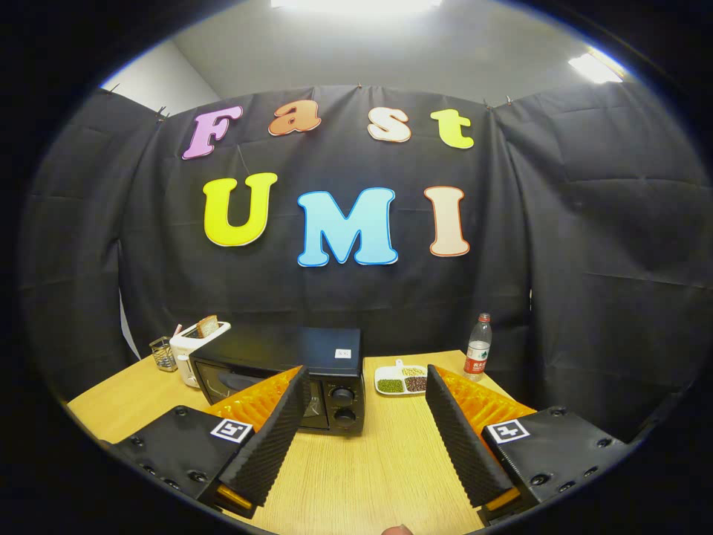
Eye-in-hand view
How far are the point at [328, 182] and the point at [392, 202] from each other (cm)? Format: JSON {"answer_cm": 26.0}
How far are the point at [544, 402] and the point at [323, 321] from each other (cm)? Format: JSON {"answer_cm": 91.6}
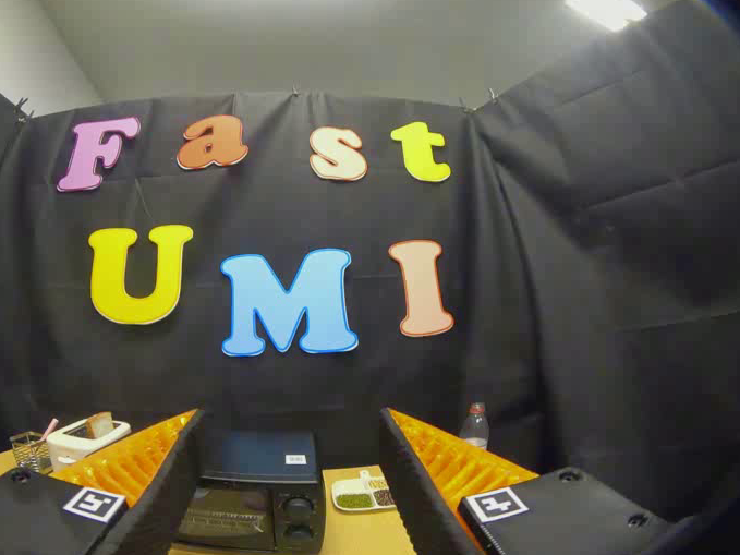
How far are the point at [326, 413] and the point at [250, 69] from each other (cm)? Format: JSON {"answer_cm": 273.2}
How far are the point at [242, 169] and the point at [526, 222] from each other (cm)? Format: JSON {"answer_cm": 90.3}
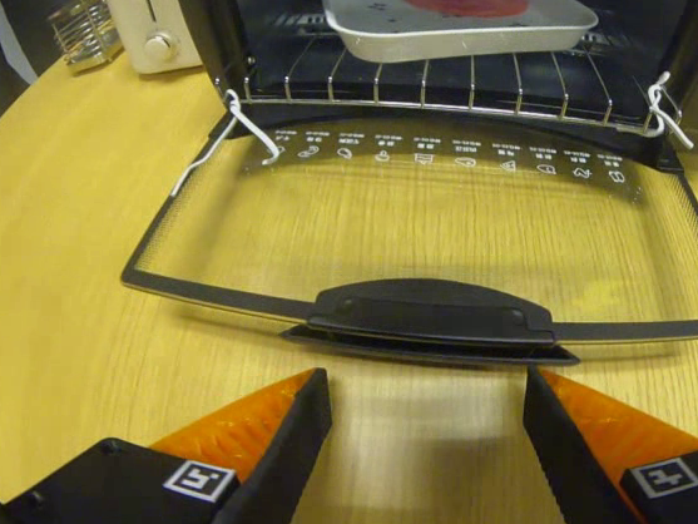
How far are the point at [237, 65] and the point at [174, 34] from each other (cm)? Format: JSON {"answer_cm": 12.9}
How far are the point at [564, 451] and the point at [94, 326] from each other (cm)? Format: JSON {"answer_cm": 23.4}
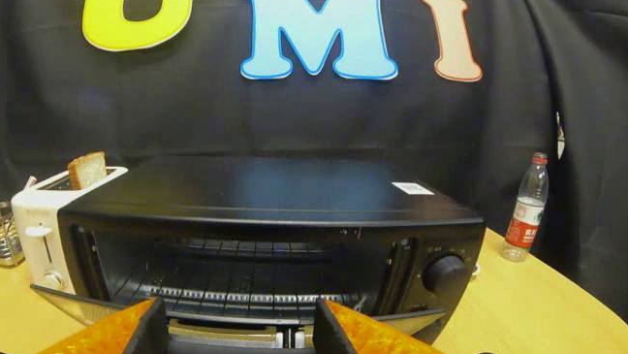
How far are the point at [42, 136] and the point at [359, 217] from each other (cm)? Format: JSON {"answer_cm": 74.3}
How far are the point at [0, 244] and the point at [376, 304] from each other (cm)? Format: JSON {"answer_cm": 56.6}
